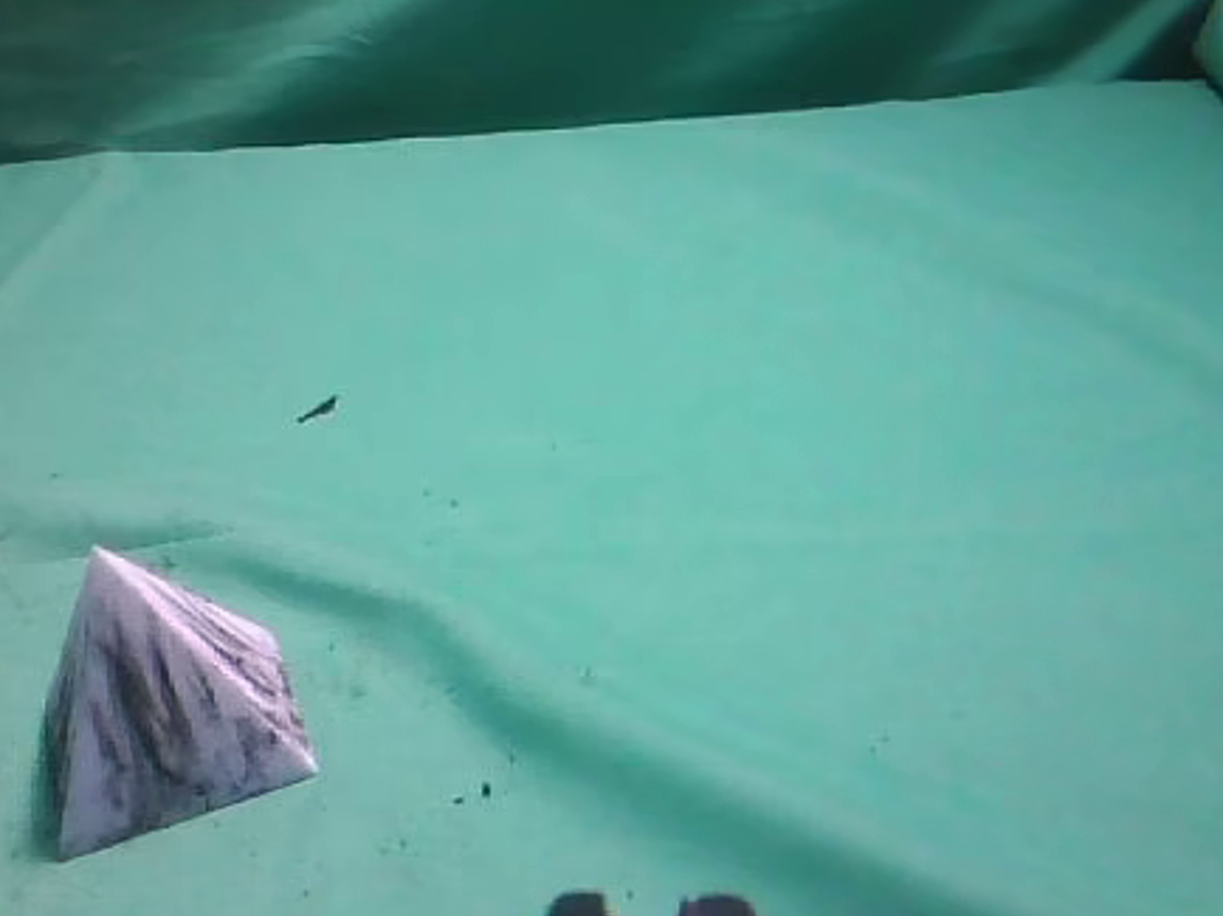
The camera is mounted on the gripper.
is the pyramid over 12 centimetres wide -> No.
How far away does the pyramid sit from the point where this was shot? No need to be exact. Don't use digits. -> Thirty-one centimetres.
